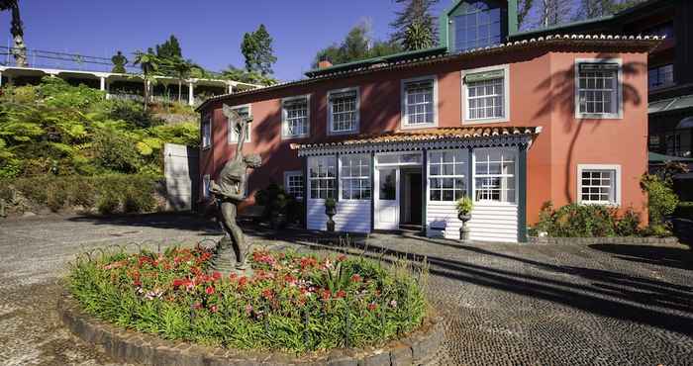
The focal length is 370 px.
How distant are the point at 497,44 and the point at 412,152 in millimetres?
7335

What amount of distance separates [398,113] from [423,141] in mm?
2905

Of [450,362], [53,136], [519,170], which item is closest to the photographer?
[450,362]

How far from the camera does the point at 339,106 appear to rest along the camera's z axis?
16172 millimetres

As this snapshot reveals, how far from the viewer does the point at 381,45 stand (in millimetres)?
41531

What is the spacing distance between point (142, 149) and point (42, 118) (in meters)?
5.49

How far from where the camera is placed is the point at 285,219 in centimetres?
1447

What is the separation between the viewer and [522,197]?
424 inches

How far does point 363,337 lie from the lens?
3547 millimetres

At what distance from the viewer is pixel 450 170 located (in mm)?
12078

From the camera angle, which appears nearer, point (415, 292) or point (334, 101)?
point (415, 292)

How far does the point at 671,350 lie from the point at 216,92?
162ft

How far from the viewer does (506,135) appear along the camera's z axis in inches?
426

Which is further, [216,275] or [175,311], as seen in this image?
[216,275]

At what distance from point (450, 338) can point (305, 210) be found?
1083cm

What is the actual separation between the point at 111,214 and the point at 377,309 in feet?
67.7

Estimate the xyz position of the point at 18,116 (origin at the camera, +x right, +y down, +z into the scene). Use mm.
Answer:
(-19375, -3945, 22047)

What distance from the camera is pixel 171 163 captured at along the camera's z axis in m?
22.7

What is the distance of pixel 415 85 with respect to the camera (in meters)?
14.5

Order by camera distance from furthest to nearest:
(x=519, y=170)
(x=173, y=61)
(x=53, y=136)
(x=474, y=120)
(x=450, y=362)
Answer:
(x=173, y=61), (x=53, y=136), (x=474, y=120), (x=519, y=170), (x=450, y=362)

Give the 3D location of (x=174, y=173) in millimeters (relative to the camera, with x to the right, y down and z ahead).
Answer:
(-10572, -579, 22984)

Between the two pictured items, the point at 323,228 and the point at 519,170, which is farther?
the point at 323,228

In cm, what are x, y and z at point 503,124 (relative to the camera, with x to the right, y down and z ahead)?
(543, -204, 1293)
